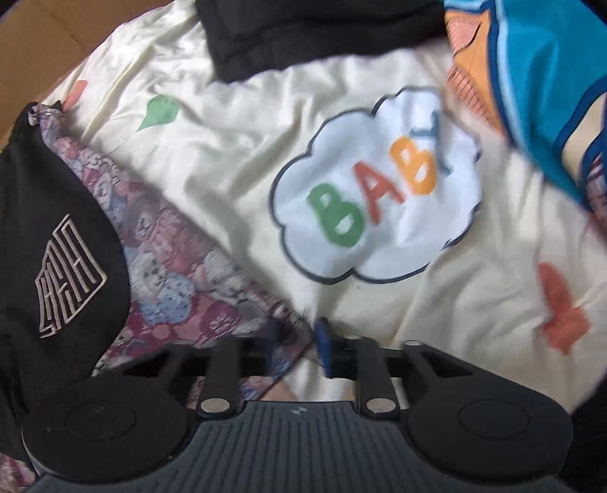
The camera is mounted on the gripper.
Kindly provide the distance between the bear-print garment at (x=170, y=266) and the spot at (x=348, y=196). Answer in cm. Roughly 12.6 centimeters.
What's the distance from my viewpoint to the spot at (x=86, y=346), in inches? Roughly 5.8 inches.
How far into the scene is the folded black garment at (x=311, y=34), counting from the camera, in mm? Roughly 188 millimeters.
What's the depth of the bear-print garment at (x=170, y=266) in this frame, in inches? Roughly 6.8 inches.
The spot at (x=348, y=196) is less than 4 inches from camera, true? No.
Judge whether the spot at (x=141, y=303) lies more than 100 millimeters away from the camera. Yes.
